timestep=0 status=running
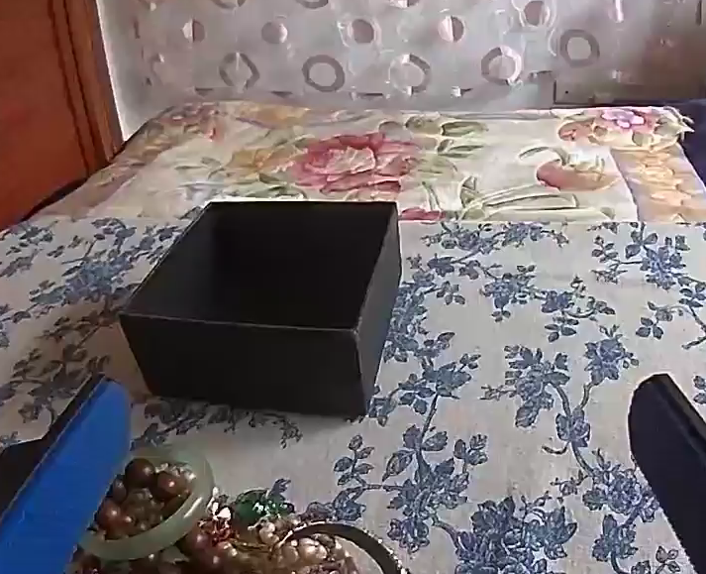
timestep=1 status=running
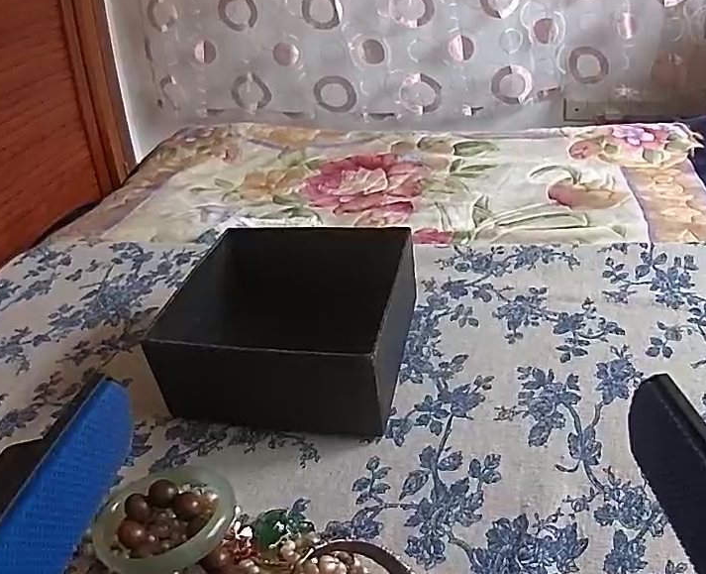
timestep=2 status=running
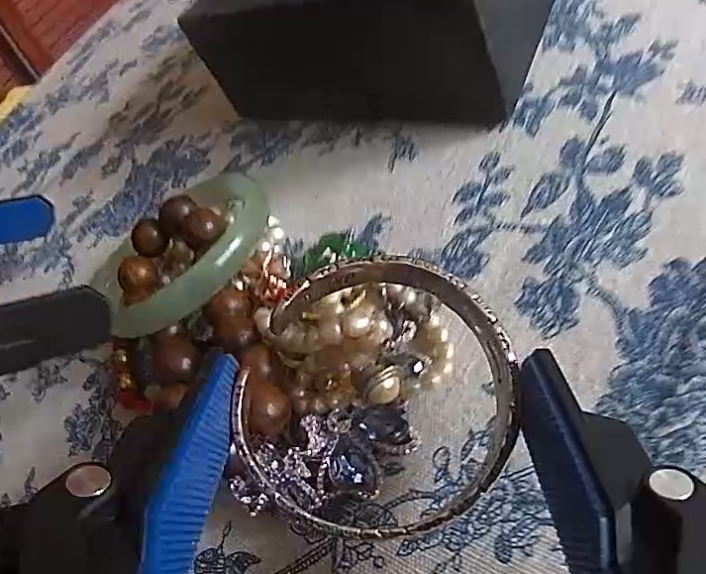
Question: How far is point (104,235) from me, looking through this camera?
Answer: 25.5 cm

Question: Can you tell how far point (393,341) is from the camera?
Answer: 14.3 cm

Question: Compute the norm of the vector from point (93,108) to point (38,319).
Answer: 24.5 cm

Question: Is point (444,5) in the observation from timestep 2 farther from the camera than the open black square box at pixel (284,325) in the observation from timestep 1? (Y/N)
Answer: N

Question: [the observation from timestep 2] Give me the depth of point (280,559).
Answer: 14.2 cm

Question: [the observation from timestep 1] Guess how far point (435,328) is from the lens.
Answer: 38.3 cm

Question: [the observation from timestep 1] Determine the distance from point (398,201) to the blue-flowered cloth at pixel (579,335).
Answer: 87.8 cm

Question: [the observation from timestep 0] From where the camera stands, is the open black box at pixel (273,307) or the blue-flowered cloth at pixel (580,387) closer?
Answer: the blue-flowered cloth

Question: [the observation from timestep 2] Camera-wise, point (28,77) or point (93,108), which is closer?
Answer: point (93,108)

